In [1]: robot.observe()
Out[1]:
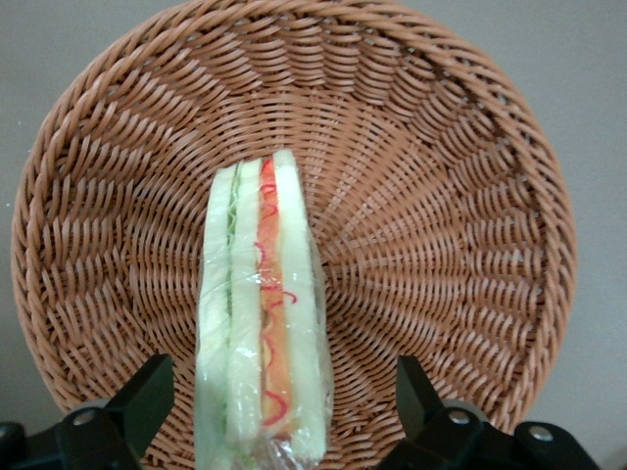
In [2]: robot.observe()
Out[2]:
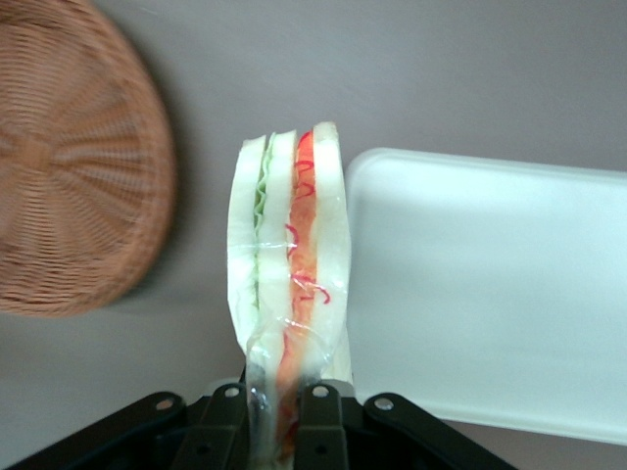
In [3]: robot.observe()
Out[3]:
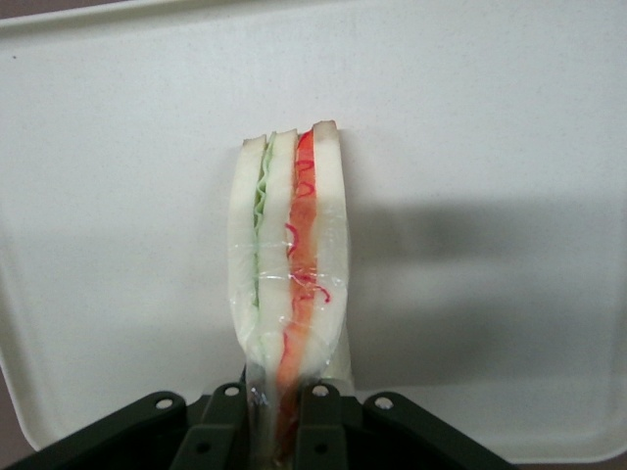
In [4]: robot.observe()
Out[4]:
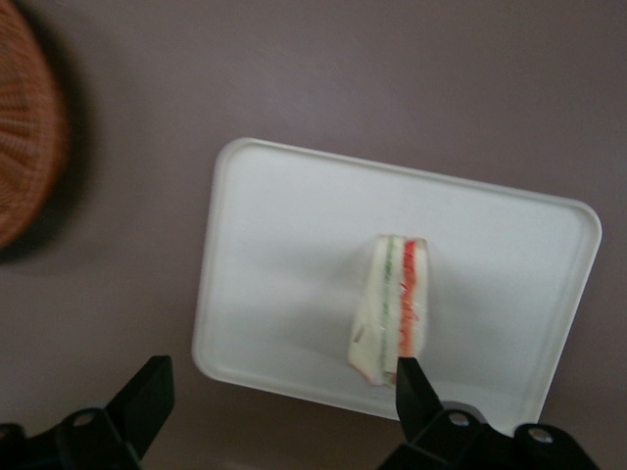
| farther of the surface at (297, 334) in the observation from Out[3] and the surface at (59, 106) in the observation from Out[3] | The surface at (59, 106) in the observation from Out[3] |
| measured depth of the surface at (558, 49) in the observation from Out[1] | 229 millimetres |
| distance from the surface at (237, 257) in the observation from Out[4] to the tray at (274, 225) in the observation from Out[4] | 53 millimetres |
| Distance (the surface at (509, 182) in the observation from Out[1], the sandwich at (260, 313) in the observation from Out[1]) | 143 millimetres |
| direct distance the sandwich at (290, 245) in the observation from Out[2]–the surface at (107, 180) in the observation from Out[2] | 285 millimetres |
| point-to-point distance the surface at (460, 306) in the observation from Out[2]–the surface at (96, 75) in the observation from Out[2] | 391 millimetres |
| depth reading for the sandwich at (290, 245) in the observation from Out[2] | 139 millimetres |
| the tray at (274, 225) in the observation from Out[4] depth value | 392 millimetres |
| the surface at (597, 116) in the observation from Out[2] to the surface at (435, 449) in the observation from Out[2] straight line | 340 millimetres |
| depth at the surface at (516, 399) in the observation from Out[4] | 402 millimetres |
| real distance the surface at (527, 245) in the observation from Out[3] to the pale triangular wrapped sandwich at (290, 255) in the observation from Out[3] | 137 millimetres |
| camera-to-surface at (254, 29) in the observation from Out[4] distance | 361 millimetres |
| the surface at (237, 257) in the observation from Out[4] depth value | 402 millimetres |
